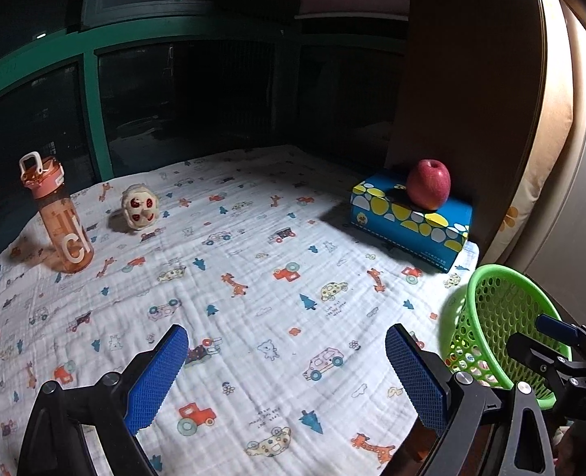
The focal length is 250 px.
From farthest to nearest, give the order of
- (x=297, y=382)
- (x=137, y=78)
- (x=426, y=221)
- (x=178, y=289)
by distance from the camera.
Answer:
1. (x=137, y=78)
2. (x=426, y=221)
3. (x=178, y=289)
4. (x=297, y=382)

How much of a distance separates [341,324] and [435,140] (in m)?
0.423

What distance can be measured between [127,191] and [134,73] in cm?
33.4

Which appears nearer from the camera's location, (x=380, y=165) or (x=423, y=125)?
(x=423, y=125)

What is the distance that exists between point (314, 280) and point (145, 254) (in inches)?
11.62

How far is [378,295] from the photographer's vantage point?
0.350 meters

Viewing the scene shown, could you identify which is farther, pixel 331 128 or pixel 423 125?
pixel 331 128

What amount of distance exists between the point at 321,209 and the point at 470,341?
0.387m

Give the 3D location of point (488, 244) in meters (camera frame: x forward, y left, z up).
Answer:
(0.445, -0.446, -0.004)

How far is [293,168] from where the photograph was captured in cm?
71.9

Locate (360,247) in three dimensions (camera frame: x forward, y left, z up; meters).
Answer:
(0.437, -0.121, -0.016)

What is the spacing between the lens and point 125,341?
253 millimetres

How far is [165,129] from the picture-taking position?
1.919ft

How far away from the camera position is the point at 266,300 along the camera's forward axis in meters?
0.334

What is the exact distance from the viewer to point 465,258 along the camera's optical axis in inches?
16.50

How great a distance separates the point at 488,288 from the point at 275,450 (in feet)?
1.400

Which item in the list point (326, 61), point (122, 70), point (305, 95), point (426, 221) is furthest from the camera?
point (305, 95)

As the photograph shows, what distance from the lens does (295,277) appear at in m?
0.373

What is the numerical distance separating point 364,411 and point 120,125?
751 mm

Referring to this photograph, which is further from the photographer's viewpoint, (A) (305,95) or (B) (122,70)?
(A) (305,95)

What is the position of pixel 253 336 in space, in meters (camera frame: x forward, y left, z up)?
(0.287, 0.048, -0.119)

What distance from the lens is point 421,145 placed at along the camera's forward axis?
18.49 inches

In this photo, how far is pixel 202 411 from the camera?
203 mm
